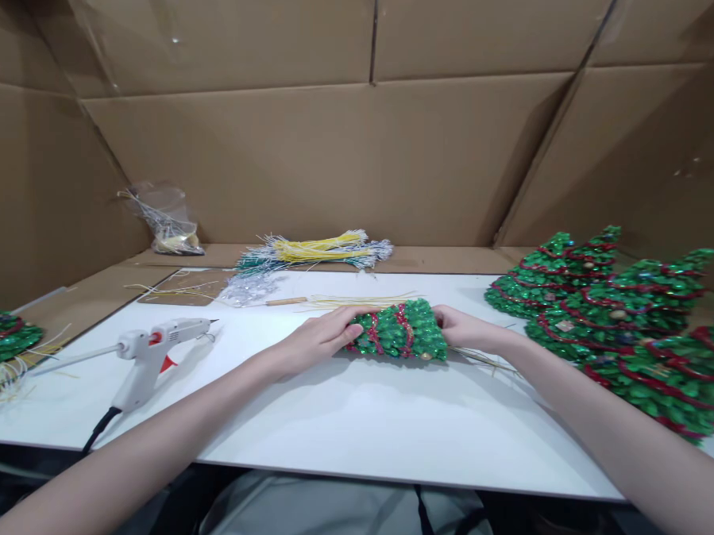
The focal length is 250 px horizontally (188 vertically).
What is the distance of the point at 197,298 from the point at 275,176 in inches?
16.45

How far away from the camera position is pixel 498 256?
658 mm

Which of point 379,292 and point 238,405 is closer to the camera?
point 238,405

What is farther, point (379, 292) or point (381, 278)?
point (381, 278)

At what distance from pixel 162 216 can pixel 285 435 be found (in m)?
0.716

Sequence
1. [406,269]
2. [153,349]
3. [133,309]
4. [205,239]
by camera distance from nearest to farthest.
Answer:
[153,349] < [133,309] < [406,269] < [205,239]

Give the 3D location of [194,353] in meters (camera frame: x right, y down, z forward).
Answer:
(-0.225, 0.158, 0.315)

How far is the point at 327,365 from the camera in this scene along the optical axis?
31.3 cm

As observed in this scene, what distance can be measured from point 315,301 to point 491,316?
0.291 meters

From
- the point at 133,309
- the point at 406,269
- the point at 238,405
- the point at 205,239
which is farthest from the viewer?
the point at 205,239

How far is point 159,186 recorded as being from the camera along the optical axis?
575 millimetres

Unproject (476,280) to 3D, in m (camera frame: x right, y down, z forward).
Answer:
(0.239, 0.035, 0.541)

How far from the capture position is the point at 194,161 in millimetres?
545

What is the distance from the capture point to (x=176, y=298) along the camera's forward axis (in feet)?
1.397

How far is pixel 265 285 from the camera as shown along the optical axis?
1.574ft

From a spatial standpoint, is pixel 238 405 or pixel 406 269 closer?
pixel 238 405

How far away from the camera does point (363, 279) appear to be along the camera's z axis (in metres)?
0.526

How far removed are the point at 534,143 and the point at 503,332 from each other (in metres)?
0.541

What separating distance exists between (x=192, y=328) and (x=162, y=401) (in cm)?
10.6

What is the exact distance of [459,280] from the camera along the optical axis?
0.537 meters

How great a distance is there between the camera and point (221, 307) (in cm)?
41.5

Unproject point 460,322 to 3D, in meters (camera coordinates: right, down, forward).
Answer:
(0.116, 0.083, 0.300)

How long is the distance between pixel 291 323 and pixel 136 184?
0.636 meters
